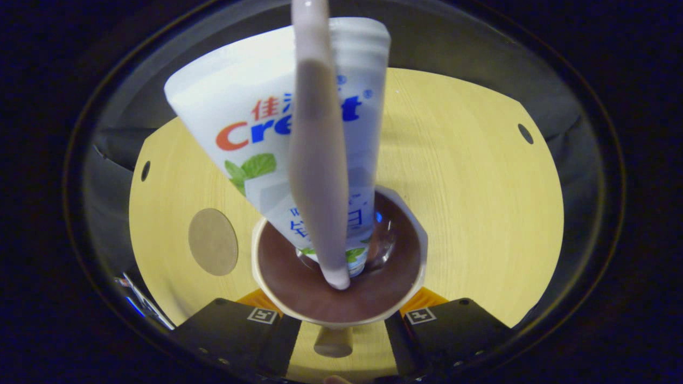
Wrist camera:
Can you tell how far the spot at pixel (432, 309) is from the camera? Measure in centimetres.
5.9
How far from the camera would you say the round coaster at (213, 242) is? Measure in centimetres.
16.6
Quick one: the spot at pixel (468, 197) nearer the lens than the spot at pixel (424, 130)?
yep
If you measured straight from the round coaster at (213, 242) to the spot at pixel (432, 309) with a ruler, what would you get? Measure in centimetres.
23.6
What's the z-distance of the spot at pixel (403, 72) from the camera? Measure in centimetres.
23.6
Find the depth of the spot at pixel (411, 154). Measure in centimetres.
19.1
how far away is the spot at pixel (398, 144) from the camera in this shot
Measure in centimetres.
19.5
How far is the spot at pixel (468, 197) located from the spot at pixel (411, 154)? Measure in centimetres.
9.7
